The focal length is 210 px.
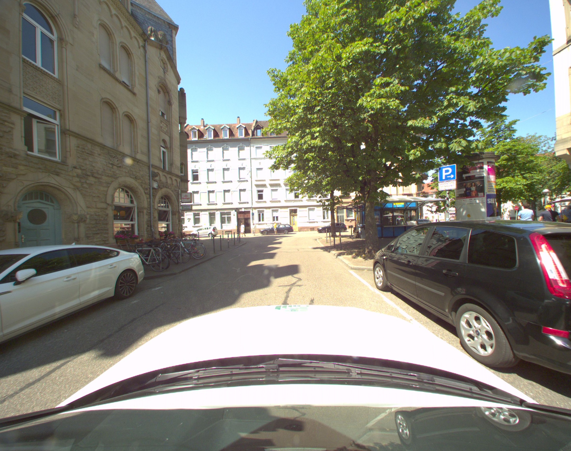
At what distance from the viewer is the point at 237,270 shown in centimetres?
738

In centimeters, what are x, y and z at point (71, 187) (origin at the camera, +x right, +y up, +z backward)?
(-859, 141, -841)

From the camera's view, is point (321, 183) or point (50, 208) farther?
point (321, 183)

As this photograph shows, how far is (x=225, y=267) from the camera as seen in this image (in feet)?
27.0

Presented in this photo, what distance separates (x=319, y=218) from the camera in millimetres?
35213

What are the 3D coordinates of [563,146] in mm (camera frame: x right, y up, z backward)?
(12560, 3491, -9782)

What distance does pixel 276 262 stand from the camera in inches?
341

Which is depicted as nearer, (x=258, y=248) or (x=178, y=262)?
(x=178, y=262)

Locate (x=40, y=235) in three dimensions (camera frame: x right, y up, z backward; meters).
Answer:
(-9.00, -0.40, -7.72)

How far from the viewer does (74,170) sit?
8.53m

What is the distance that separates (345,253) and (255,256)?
4.28 metres

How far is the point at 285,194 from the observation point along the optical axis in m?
35.3

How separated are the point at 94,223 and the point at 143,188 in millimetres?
3785

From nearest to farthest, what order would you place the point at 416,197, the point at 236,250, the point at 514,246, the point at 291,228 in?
1. the point at 514,246
2. the point at 236,250
3. the point at 416,197
4. the point at 291,228

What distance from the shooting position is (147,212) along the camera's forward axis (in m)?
12.8

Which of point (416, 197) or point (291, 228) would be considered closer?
point (416, 197)

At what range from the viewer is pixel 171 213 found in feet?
51.8

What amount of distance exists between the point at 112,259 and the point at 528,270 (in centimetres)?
687

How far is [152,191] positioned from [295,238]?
499 inches

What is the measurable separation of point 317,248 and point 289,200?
2256cm

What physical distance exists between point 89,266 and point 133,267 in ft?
3.63

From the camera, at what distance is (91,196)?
921 cm

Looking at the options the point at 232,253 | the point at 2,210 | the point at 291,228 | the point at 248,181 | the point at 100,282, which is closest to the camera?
the point at 100,282
